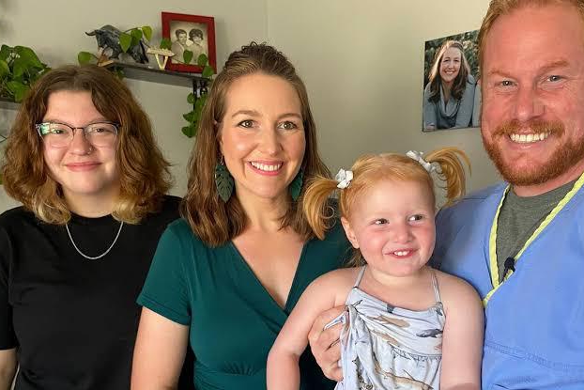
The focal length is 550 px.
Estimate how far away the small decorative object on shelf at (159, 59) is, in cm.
296.6
